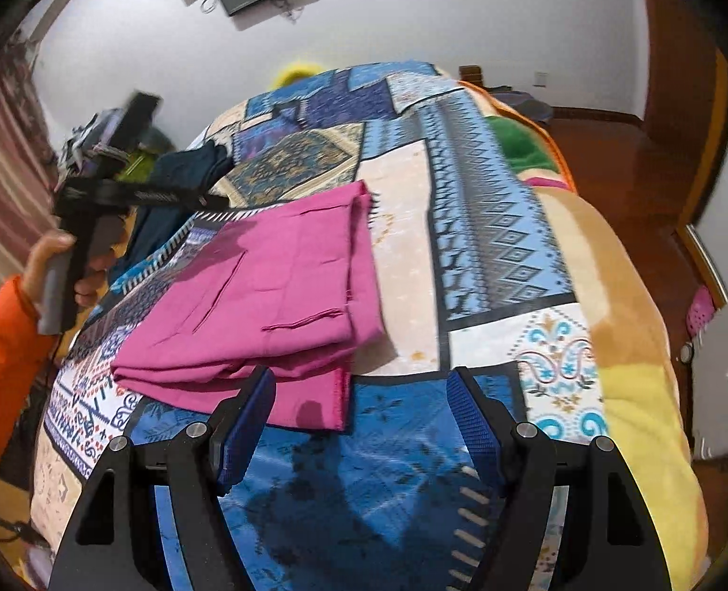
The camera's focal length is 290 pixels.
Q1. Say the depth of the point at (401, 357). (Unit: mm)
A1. 175

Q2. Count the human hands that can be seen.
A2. One hand

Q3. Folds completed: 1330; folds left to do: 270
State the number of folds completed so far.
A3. 1330 folds have been completed.

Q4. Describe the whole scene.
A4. A pink piece of fabric lies folded on a bed with a colorful patchwork cover. On the left, a hand with an orange sleeve holds a dark gripper-like device, and more black gripper parts are at the bottom. Behind the bed are a pale wall and a reddish-brown floor.

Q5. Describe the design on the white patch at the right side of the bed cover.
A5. It has a curling paisley-like design in teal, blue and orange.

